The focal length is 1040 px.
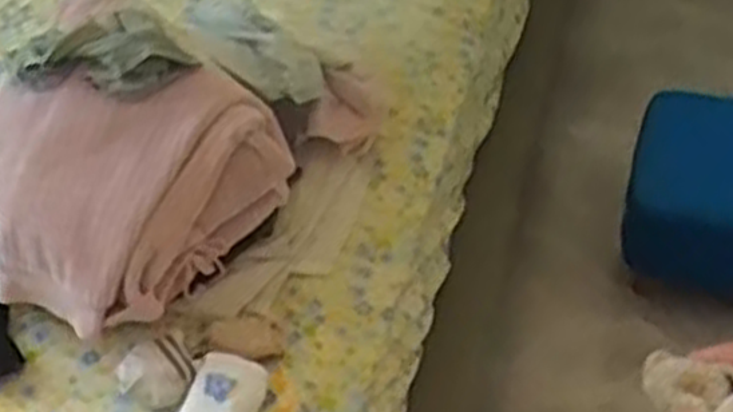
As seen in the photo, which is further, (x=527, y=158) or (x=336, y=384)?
(x=527, y=158)

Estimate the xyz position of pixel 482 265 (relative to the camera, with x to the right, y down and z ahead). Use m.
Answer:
(0.179, 0.092, 1.608)

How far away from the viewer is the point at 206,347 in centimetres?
106.3

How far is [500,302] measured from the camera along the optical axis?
63.36 inches

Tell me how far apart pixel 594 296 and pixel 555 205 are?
157mm

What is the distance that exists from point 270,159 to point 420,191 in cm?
24.5

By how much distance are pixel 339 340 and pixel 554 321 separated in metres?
0.627

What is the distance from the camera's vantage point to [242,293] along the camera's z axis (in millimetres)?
1103

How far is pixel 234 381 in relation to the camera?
100.4 centimetres

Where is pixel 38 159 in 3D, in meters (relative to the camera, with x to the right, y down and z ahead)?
(-0.322, -0.045, 1.032)

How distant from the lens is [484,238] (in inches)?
64.41

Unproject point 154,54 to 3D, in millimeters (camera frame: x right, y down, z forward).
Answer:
(-204, -146, 1013)

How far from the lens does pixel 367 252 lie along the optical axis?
3.767 feet

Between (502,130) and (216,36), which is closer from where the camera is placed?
(216,36)

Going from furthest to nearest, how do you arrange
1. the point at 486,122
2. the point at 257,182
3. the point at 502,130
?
the point at 502,130 > the point at 486,122 > the point at 257,182

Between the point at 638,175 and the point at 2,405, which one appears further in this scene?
the point at 638,175

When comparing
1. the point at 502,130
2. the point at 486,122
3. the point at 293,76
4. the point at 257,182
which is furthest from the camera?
the point at 502,130

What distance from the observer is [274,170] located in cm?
102.9

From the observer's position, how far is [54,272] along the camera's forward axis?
1.019 m

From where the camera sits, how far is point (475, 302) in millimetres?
1593

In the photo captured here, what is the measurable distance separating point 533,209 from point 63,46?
34.89 inches

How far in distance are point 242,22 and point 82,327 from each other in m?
0.391

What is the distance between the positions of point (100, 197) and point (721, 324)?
0.970 meters
